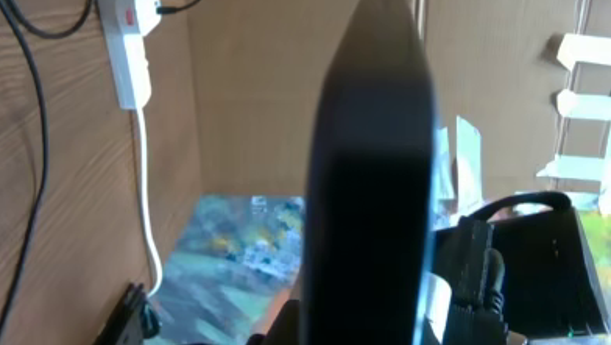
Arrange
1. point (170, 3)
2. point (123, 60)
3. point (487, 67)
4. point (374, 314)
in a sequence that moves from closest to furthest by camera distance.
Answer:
point (374, 314)
point (123, 60)
point (170, 3)
point (487, 67)

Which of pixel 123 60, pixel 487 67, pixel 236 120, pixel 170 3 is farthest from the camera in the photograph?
pixel 236 120

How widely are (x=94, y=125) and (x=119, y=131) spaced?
6.9cm

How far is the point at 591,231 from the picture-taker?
3.674 ft

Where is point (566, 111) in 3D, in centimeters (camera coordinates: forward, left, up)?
(100.3, -53.2, 12.4)

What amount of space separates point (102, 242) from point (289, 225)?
22.26 inches

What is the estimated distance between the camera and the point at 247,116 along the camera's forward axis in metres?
1.044

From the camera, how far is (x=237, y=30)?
3.194 feet

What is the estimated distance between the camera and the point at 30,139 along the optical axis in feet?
1.543

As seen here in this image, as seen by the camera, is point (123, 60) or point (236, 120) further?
point (236, 120)

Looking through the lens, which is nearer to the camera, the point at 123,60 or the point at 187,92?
the point at 123,60

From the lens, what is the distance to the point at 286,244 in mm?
1170

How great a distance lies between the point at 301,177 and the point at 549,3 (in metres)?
0.596

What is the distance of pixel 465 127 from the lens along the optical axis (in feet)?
3.364

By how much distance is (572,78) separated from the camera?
0.975 meters

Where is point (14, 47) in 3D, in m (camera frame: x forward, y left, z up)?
(0.445, 0.254, 0.109)

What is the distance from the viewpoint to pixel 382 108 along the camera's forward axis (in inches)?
2.06

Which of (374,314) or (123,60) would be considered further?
(123,60)

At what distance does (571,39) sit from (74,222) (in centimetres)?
90.9

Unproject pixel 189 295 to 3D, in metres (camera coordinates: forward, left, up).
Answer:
(1.234, 0.275, -0.292)

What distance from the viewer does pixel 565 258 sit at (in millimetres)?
220

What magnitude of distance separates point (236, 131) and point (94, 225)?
19.33 inches

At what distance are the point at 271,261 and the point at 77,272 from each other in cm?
65.1
